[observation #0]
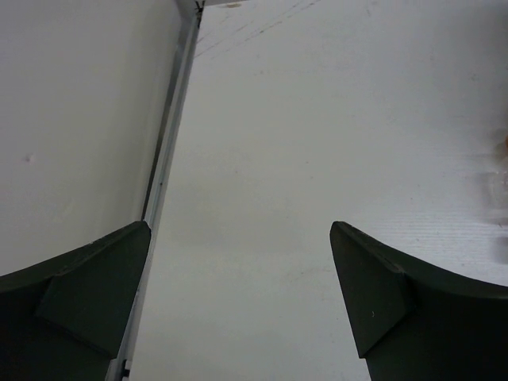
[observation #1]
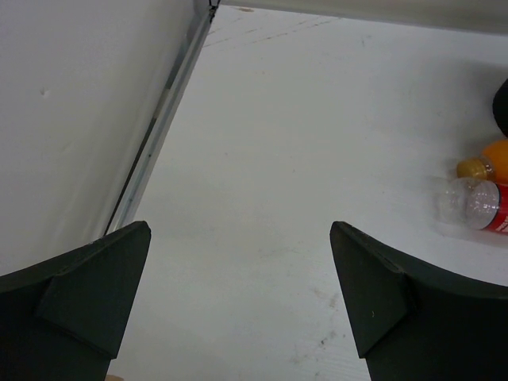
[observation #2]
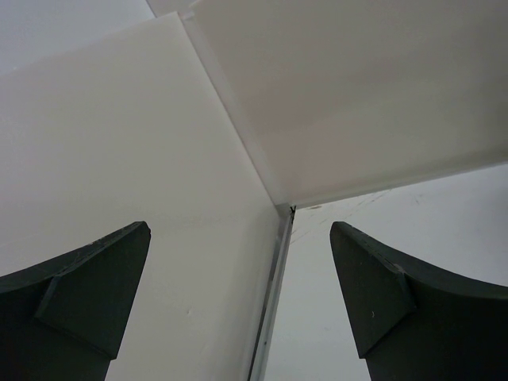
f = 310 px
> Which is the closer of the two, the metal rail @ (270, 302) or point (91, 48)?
point (91, 48)
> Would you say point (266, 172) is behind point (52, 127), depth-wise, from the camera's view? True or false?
true
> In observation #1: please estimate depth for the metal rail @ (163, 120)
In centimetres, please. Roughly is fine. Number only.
56
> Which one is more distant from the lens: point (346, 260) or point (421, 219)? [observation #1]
point (421, 219)
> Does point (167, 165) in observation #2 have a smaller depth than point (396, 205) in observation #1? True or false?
false
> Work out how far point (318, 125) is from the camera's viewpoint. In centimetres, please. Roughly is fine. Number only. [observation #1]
50
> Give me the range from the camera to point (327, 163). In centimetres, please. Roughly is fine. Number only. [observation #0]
42
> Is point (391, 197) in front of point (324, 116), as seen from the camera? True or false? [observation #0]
true
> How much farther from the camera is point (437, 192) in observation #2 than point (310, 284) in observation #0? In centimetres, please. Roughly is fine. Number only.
31
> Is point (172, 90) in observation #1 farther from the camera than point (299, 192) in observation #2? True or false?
false
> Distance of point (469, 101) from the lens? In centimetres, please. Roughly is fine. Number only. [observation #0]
41
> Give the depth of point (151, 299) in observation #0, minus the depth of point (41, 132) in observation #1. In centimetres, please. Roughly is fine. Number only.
7
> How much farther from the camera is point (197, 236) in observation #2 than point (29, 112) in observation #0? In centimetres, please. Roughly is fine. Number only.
25
